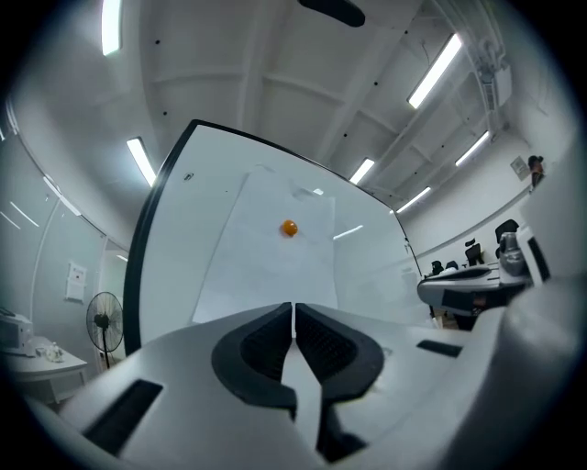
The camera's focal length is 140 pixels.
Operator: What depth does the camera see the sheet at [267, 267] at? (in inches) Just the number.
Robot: 7.7
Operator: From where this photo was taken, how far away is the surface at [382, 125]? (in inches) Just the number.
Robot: 85.5
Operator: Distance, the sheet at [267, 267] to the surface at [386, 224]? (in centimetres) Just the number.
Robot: 70.2
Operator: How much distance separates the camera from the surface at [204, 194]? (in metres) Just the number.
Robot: 0.195
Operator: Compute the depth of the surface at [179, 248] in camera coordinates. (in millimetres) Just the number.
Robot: 143
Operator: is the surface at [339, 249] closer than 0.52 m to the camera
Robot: yes
